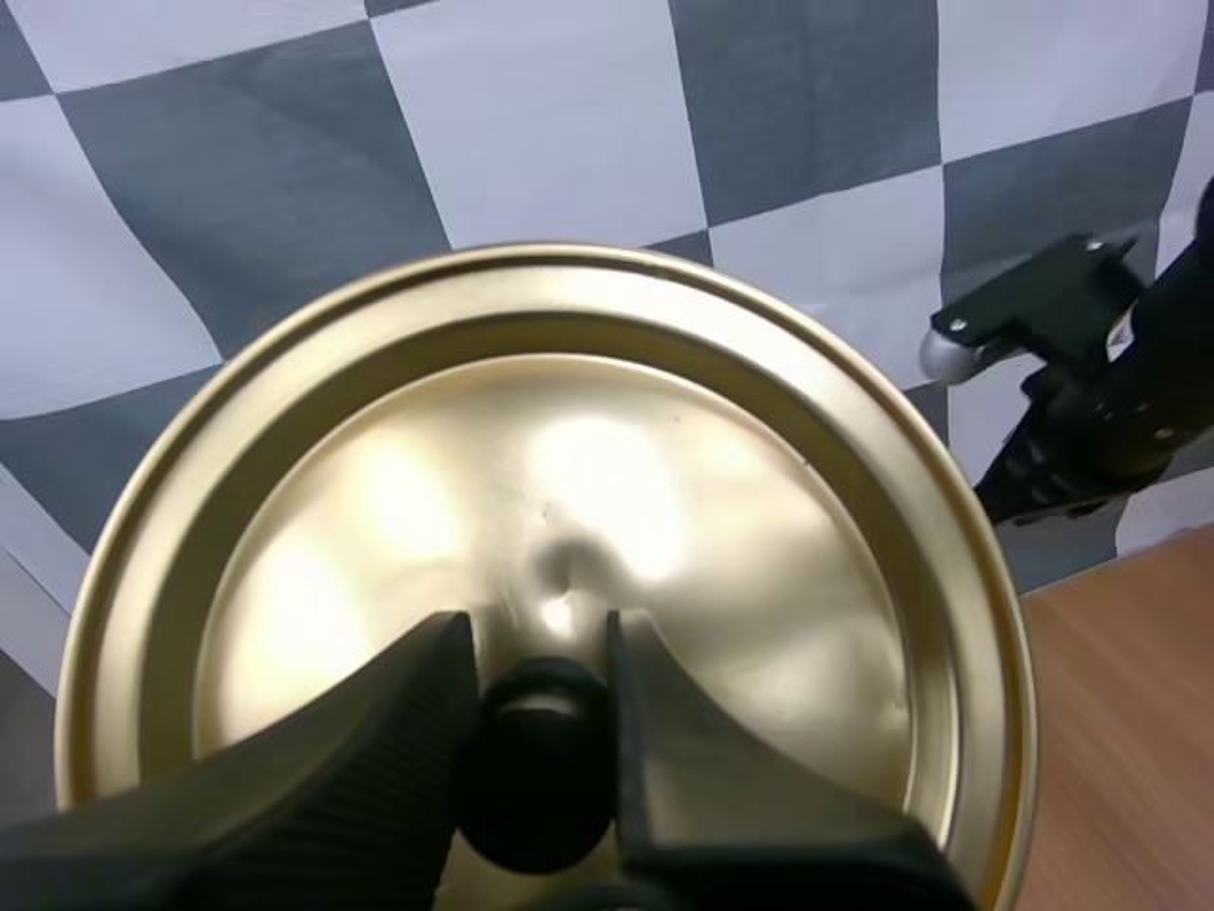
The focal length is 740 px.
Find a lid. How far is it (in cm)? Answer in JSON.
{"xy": [537, 437], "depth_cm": 15.4}
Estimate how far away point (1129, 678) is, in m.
0.585
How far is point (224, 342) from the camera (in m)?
0.452
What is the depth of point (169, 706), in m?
0.143
